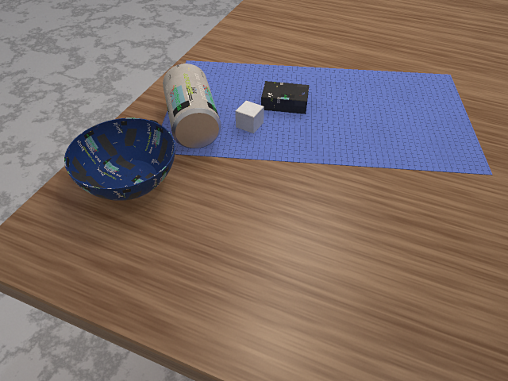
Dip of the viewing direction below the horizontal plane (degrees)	46°
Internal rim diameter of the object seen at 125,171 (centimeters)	12.7 cm
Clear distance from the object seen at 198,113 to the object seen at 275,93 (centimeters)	7.4 cm
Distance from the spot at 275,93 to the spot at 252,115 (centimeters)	7.3 cm
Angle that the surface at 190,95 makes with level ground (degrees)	1°
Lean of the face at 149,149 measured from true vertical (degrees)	40°
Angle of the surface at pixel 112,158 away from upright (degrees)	45°
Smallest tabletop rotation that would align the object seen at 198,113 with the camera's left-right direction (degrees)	76°
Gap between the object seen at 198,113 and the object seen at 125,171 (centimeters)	1.3 cm
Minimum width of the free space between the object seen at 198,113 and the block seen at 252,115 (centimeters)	2.7 cm
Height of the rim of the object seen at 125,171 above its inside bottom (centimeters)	4.8 cm
